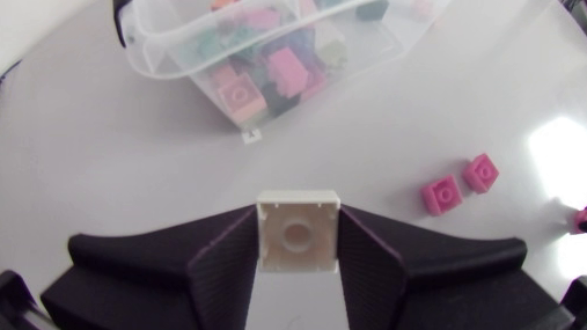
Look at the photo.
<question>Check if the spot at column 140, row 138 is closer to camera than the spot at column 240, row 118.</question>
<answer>no</answer>
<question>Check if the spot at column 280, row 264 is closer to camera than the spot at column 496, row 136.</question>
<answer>yes</answer>
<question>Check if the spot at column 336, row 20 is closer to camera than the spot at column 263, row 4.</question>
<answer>no</answer>
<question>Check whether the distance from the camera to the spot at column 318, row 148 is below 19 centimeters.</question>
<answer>no</answer>
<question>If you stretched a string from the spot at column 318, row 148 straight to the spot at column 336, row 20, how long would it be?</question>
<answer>approximately 13.9 centimeters</answer>
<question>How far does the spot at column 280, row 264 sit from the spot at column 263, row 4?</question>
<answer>approximately 10.6 centimeters</answer>
